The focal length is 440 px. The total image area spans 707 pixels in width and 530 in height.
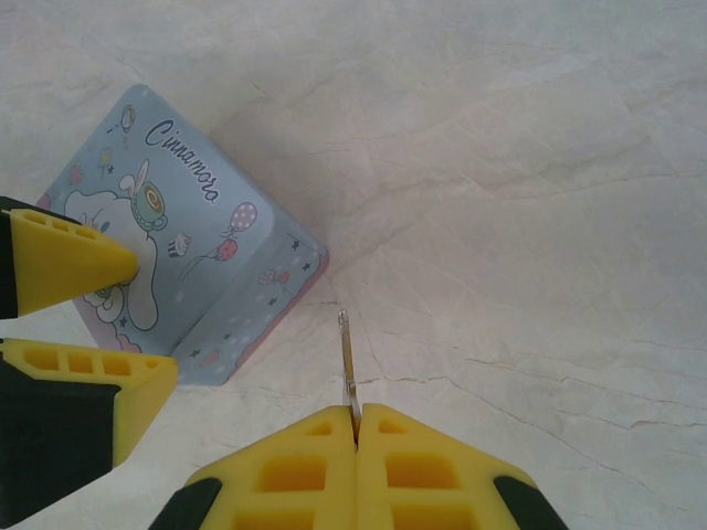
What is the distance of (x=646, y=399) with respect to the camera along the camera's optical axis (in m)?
0.21

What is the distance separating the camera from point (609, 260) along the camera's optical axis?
9.01 inches

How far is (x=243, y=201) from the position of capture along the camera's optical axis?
0.765ft

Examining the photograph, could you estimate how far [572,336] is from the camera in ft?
0.74

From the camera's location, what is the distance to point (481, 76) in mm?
285

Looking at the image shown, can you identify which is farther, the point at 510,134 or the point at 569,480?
the point at 510,134

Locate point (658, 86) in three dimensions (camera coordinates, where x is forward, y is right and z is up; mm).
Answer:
(242, 175, 101)

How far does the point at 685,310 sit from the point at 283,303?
0.22 m

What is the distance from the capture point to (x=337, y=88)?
32.7 cm

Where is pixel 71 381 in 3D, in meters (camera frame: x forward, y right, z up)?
(0.138, -0.089, -0.037)

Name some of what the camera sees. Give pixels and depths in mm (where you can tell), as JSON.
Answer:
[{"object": "thin grey key", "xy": [349, 370]}, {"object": "pale blue cartoon tin", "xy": [182, 248], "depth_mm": 241}]

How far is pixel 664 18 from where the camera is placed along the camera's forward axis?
0.25 m

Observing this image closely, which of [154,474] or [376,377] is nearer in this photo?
[376,377]

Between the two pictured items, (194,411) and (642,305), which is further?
(194,411)

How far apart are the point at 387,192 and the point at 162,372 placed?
179 mm

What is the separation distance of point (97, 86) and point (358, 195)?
1.099ft

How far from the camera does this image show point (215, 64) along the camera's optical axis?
386mm

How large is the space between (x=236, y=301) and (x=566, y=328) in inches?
6.97
